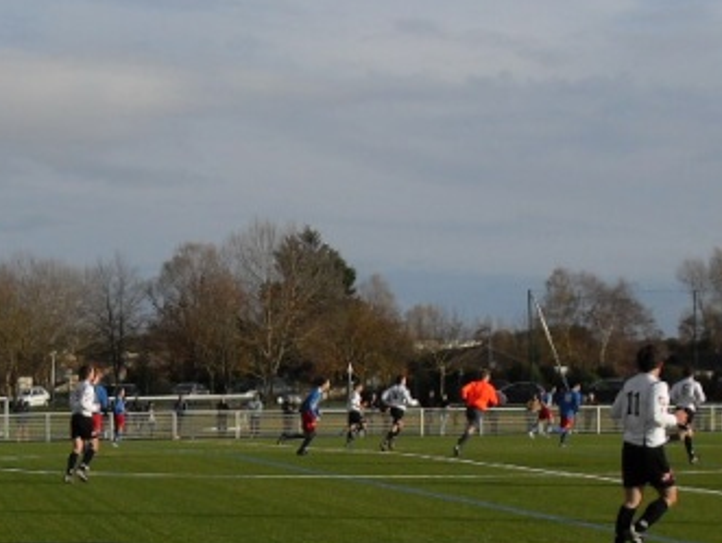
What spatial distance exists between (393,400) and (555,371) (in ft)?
145

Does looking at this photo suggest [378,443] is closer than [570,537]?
No

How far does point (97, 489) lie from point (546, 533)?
926cm

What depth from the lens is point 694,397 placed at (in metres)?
33.1

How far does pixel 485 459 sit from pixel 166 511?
46.4 feet

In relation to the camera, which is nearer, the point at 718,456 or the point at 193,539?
the point at 193,539

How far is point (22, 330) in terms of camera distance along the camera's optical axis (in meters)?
77.5

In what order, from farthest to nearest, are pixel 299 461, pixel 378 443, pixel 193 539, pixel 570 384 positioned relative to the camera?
pixel 570 384, pixel 378 443, pixel 299 461, pixel 193 539

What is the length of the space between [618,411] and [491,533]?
248 centimetres

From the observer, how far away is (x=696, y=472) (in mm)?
26338

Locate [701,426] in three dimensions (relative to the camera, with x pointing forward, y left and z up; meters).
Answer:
(50.67, -11.96, -5.53)

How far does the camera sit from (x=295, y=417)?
47.1m

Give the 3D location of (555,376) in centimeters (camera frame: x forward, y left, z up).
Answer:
(7759, -1049, -576)

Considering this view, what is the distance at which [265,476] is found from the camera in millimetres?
25598

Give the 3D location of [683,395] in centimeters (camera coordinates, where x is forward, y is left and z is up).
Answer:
(3119, -697, -274)

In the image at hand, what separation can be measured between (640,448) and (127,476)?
14440 millimetres

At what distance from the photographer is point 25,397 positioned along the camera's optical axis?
63.2 metres

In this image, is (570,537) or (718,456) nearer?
(570,537)

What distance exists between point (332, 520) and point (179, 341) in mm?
62348

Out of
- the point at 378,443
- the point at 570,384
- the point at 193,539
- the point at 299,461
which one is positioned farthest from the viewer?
the point at 570,384

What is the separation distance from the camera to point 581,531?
51.4 feet

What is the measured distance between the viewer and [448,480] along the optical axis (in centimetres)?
2399

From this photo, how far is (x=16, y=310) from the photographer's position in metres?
77.6
